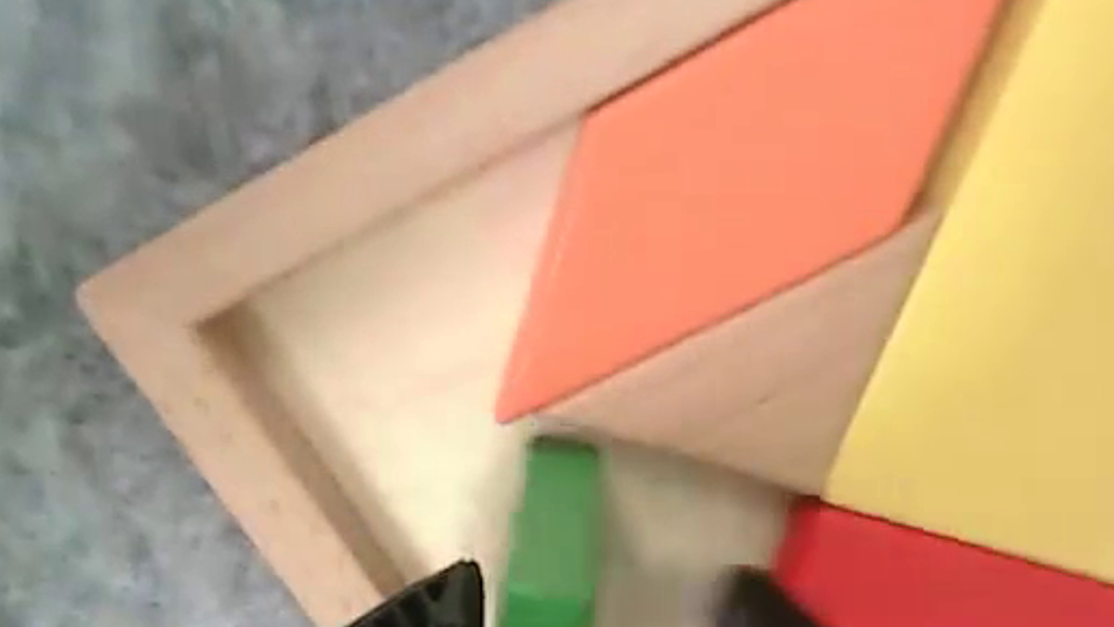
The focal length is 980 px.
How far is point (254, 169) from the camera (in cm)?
11.1
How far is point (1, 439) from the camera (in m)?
0.125
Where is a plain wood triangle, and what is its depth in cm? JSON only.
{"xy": [758, 390], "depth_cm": 11.3}
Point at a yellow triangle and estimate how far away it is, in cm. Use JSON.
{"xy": [1063, 312], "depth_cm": 10.7}
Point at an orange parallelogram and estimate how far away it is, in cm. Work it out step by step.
Pixel: (758, 165)
Edge pixels: (698, 52), (820, 268)
Size in pixels = √((820 - 698)² + (268 - 52)²) = 248 px
Real size ≈ 2.6 cm
Distance = focal length × real size / size in pixels = 980 × 2.6 / 248 = 10.3 cm
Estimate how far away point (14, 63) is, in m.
0.107
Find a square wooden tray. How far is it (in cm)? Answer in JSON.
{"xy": [174, 336], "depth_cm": 11.6}
